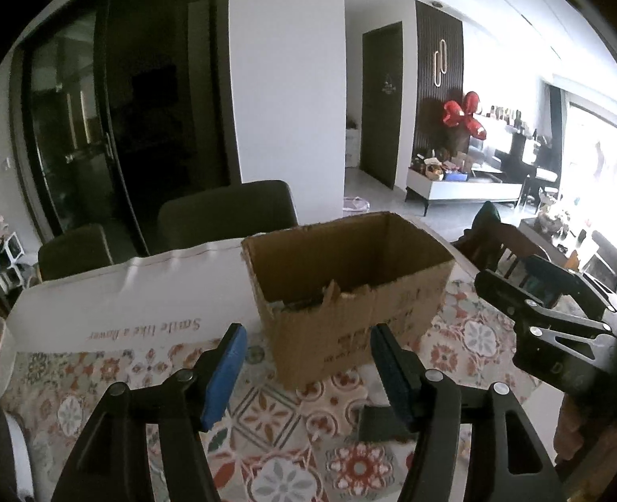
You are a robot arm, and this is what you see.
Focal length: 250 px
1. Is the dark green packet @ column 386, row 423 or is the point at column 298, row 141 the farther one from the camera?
The point at column 298, row 141 is deeper.
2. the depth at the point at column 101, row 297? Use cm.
I'd say 42.3cm.
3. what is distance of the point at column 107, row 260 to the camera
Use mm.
It's 528mm away.
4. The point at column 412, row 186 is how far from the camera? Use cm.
It's about 235.3cm away.
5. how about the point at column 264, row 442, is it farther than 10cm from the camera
Yes
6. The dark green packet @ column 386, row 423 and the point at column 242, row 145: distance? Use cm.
Straight line: 126.9cm.
